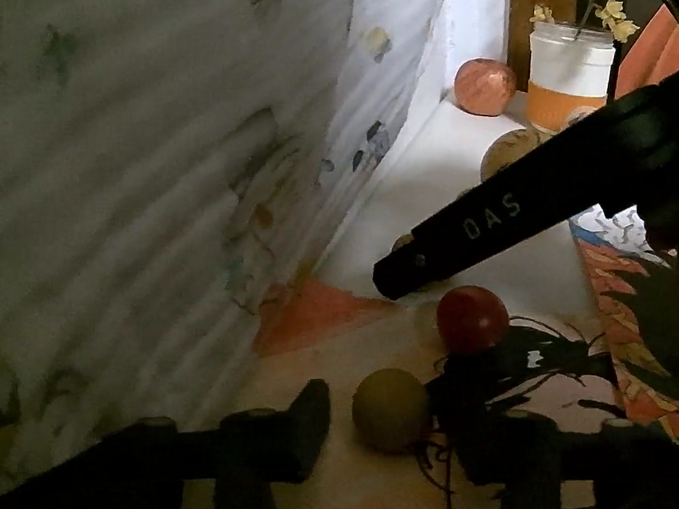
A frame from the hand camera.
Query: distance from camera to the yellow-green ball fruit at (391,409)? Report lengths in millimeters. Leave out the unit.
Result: 146
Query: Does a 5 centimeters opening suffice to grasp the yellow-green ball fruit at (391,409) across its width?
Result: yes
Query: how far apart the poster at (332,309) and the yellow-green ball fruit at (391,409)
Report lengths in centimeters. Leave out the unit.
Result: 6.9
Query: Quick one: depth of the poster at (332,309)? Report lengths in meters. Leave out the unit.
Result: 0.203
